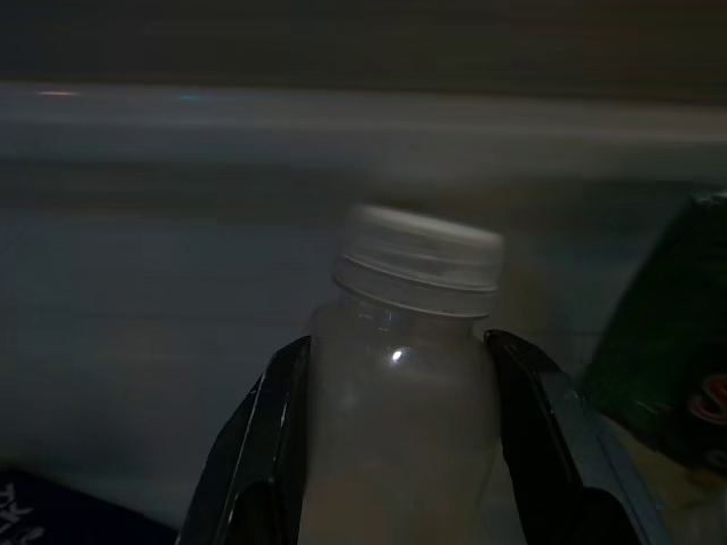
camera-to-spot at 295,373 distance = 8.7 cm.
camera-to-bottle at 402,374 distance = 9.0 cm.
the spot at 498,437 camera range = 9.7 cm.
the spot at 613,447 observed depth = 7.0 cm.
